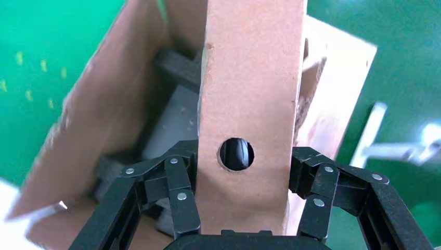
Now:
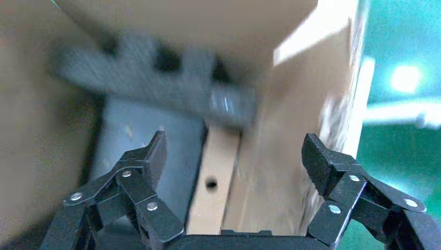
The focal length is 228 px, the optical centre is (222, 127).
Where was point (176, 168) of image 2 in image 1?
hidden
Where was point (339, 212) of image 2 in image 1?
on the gripper
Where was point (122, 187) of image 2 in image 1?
on the gripper
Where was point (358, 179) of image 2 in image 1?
on the gripper
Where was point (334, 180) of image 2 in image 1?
on the gripper
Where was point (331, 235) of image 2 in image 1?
on the gripper
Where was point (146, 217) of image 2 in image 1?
on the gripper
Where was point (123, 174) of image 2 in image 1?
on the gripper
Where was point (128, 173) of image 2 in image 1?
on the gripper
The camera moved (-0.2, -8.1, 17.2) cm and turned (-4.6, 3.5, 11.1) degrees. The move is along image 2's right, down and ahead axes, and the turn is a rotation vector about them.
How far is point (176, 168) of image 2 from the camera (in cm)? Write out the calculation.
Match in image 1: hidden, so can't triangulate
Depth: about 35.4 cm
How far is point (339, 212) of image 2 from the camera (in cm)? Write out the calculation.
Match in image 1: it moves with the camera, so can't triangulate
Depth: about 8.1 cm
